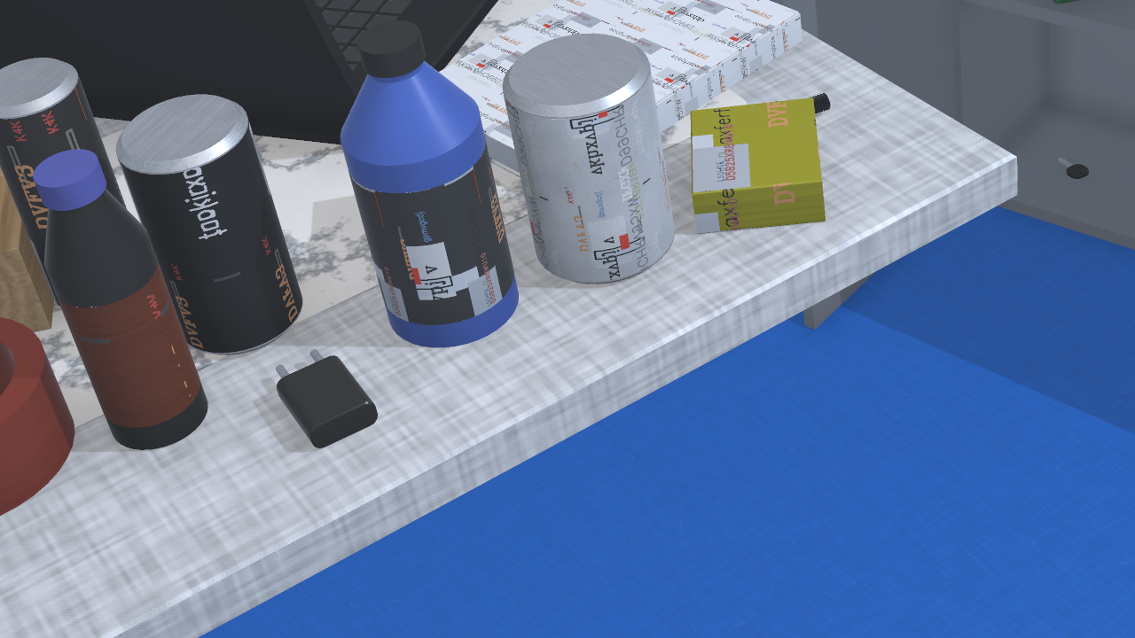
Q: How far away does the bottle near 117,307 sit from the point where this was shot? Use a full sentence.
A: Relative to the camera, the bottle near 117,307 sits at a depth of 35.9 inches.
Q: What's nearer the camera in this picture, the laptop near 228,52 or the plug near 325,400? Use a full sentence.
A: Of the two, the laptop near 228,52 and the plug near 325,400, the one nearest the camera is the plug.
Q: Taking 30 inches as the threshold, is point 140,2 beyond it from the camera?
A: yes
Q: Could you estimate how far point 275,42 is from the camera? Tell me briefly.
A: The depth of point 275,42 is 42.7 inches.
